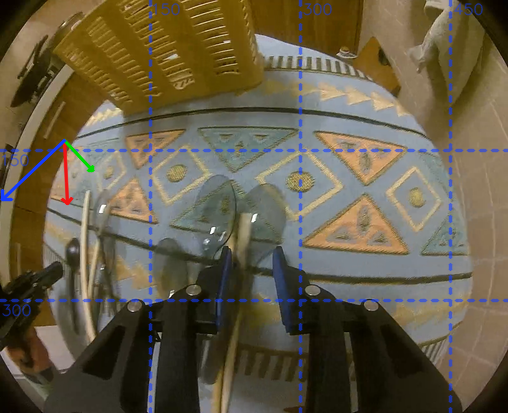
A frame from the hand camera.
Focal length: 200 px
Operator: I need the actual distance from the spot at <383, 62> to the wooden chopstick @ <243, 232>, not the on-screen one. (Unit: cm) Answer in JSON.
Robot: {"estimate_cm": 75}
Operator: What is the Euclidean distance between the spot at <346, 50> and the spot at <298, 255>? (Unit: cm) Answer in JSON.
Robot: {"estimate_cm": 105}
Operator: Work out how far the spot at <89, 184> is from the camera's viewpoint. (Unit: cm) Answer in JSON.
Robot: {"estimate_cm": 18}
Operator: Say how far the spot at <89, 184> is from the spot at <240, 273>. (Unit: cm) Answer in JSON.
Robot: {"estimate_cm": 22}
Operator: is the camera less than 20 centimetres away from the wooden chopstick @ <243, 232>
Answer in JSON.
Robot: {"estimate": true}
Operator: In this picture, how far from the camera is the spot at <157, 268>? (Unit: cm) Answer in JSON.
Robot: {"estimate_cm": 14}
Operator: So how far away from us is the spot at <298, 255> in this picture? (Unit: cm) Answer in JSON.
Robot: {"estimate_cm": 13}
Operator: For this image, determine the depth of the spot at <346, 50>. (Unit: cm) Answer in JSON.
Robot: {"estimate_cm": 66}
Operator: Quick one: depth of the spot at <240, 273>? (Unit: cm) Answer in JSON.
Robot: {"estimate_cm": 13}
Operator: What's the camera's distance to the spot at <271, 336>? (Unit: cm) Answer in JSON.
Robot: {"estimate_cm": 12}
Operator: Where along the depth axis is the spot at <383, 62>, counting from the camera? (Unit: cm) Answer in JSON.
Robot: {"estimate_cm": 43}
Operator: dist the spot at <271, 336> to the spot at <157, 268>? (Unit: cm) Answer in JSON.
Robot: {"estimate_cm": 11}
